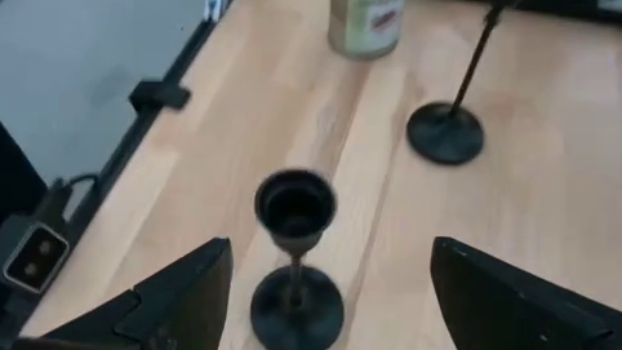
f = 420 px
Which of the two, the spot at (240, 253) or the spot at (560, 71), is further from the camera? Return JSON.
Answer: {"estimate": "spot at (560, 71)"}
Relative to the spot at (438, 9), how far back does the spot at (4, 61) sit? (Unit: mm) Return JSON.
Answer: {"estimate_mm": 1103}
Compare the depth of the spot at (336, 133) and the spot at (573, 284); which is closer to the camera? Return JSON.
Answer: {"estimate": "spot at (573, 284)"}
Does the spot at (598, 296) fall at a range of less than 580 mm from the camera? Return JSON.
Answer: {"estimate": true}
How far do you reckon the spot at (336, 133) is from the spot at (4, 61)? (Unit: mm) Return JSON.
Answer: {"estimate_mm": 1772}
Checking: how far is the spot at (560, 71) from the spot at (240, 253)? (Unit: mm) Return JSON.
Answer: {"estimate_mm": 363}
